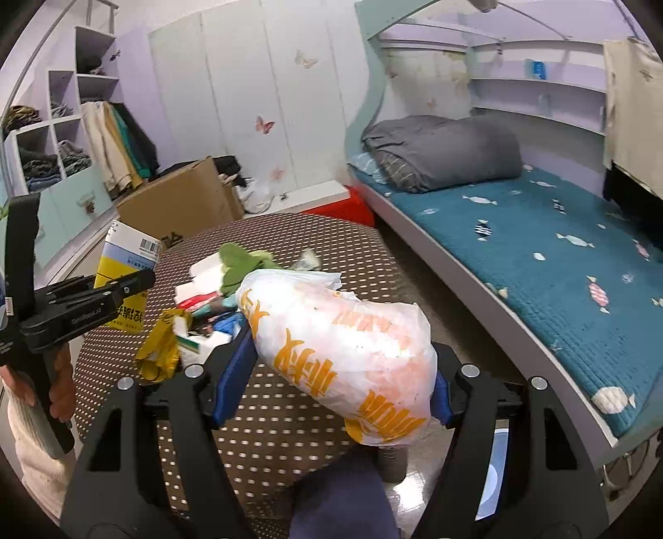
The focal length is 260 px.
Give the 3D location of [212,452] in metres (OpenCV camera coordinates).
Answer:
(-0.031, 0.050, 0.045)

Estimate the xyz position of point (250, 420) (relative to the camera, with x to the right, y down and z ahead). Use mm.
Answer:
(-71, 141, 178)

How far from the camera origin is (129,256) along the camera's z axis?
17.7cm

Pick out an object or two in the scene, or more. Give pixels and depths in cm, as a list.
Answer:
- crumpled yellow wrapper (159, 348): 20.5 cm
- white plastic bag (344, 348): 8.1 cm

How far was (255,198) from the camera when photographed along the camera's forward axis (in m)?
1.447

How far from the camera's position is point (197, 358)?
7.77 inches

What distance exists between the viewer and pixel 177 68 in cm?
106.9

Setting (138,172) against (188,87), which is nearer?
(138,172)

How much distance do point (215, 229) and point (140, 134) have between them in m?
1.153

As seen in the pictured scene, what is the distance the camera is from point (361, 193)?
63.98 inches

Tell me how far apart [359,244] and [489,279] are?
485 mm

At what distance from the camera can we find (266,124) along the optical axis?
144.7 cm

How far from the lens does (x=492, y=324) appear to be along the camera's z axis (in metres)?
0.620

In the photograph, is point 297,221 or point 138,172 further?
point 138,172

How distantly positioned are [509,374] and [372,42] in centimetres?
198.7

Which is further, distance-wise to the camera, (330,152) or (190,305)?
(330,152)

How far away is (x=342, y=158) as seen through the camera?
66.10 inches

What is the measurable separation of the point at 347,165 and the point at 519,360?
1.553m
